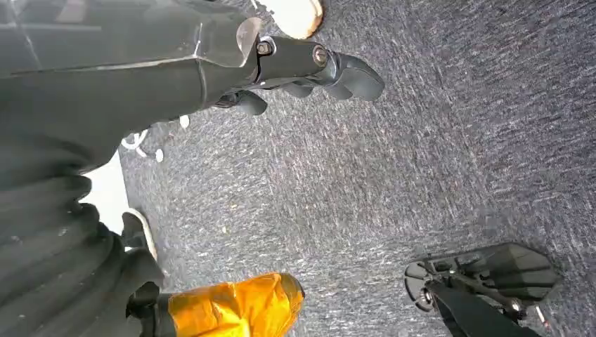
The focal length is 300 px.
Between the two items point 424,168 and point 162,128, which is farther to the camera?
point 162,128

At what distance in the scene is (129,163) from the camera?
1.24 meters

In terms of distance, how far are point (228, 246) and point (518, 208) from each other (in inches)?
28.87

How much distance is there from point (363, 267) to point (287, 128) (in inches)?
14.81

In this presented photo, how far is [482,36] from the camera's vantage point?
509 millimetres

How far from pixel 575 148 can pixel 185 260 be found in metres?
1.08

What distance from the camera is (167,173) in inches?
42.66

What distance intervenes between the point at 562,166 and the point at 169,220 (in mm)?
1105

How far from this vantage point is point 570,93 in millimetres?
448

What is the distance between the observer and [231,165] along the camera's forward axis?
0.89 metres

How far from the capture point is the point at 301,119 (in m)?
0.73

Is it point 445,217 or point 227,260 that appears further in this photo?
point 227,260

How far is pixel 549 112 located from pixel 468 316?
35.3 cm

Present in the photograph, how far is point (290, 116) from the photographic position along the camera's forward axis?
0.75m

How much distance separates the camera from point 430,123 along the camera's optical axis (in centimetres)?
56.5

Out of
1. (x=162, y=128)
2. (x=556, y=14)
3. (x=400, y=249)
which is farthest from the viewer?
(x=162, y=128)

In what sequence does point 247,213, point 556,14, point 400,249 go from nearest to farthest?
point 556,14 → point 400,249 → point 247,213

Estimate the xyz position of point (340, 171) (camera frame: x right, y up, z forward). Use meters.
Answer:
(0.084, -0.004, 0.679)

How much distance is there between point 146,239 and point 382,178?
100.2 centimetres

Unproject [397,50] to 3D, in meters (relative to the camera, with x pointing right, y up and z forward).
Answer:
(0.187, 0.236, 0.594)

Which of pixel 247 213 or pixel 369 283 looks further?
pixel 247 213

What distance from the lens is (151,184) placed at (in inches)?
45.40

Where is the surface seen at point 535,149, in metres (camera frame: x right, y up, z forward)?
(0.371, 0.033, 0.475)
